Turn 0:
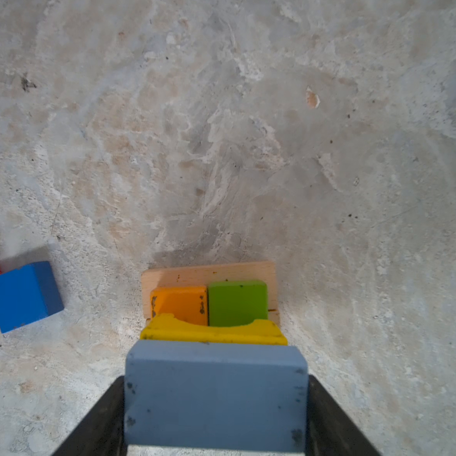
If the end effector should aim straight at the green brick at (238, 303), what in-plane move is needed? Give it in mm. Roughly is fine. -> 13 to the right, then 4 up
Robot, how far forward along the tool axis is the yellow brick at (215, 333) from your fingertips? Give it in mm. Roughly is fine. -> 17
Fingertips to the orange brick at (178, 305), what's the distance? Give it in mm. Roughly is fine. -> 45
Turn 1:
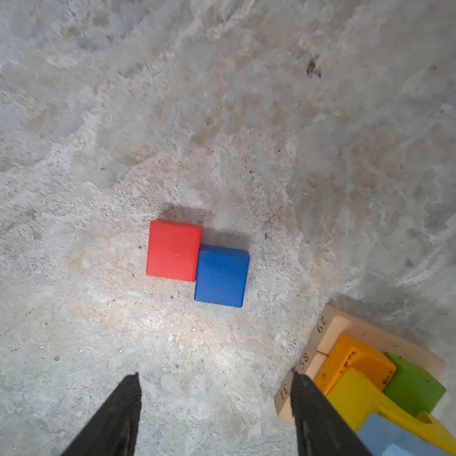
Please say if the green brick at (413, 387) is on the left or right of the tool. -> right
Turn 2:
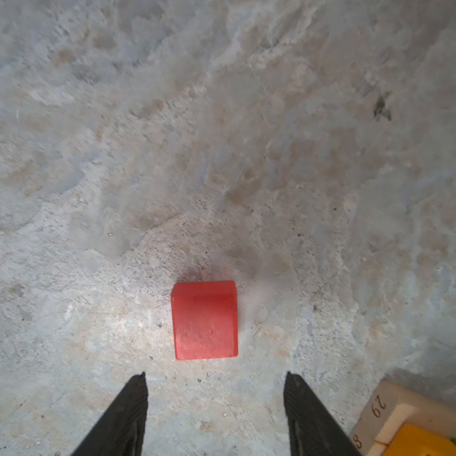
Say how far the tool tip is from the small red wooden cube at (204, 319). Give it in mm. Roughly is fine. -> 30
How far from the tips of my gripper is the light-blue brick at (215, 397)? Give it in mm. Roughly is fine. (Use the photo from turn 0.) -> 12
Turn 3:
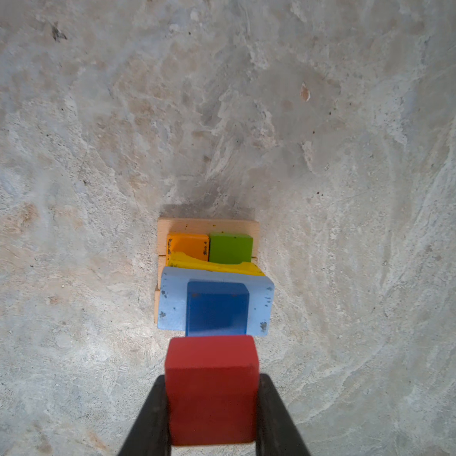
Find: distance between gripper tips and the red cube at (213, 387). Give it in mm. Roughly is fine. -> 16
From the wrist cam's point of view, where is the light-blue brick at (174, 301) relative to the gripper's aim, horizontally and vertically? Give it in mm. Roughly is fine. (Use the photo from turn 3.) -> 19 to the left, then 1 up
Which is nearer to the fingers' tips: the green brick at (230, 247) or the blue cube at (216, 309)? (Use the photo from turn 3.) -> blue cube
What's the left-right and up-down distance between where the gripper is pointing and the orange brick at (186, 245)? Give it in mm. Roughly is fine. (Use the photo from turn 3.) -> 17 to the left, then 6 up
